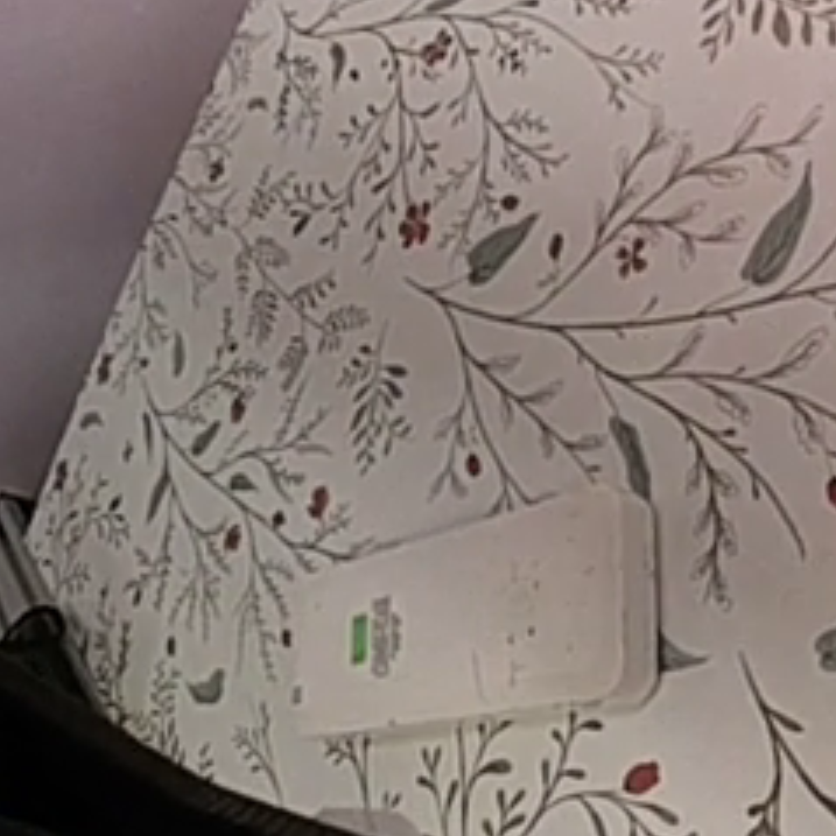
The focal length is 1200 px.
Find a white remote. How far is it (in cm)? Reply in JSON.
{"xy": [522, 610], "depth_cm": 30.7}
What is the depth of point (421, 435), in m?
0.38
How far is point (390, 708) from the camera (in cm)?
34.3
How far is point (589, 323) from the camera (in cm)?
32.9
